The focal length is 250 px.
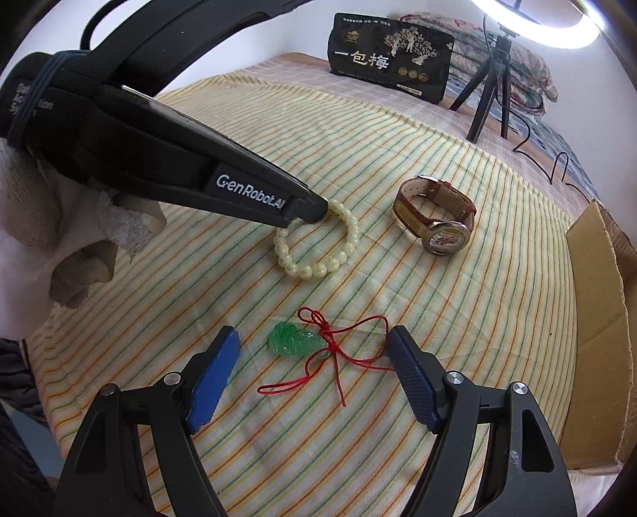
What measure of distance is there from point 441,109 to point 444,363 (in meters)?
0.404

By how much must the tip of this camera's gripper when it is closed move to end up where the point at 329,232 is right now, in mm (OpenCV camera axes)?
(9, -57, 21)

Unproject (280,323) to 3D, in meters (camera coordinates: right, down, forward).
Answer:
(-0.016, 0.029, 0.118)

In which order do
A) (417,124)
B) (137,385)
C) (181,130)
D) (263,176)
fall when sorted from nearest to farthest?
(181,130) < (263,176) < (137,385) < (417,124)

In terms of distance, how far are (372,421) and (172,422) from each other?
0.084 m

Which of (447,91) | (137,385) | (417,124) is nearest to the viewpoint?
(137,385)

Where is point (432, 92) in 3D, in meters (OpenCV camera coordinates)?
(0.208, -0.302, 0.313)

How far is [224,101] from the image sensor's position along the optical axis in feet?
0.893

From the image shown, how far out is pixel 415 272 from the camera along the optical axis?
0.136 m

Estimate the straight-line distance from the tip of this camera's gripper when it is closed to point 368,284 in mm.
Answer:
39

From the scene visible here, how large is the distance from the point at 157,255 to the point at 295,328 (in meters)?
0.105

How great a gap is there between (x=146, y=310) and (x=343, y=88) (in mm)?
393

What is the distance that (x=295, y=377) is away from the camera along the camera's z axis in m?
0.105

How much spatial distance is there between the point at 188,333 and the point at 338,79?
45.6 centimetres

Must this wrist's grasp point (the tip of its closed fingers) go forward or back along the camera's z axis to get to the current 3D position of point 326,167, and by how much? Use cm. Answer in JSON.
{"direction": "forward", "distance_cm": 5.7}

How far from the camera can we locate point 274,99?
27.1 cm

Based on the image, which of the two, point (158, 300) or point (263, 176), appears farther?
point (158, 300)

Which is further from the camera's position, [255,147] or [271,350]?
[255,147]

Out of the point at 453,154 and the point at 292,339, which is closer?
the point at 292,339

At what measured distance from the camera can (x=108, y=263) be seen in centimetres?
8.0

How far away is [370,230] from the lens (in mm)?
151

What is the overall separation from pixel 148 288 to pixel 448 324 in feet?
0.583

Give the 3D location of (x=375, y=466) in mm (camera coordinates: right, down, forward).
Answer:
(28, 92, 81)

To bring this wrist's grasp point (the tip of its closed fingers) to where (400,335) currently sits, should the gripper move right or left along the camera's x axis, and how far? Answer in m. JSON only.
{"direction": "right", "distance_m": 0.038}

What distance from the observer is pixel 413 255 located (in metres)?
0.142

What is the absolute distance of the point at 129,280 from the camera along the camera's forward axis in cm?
12.9

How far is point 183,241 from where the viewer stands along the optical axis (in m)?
0.146
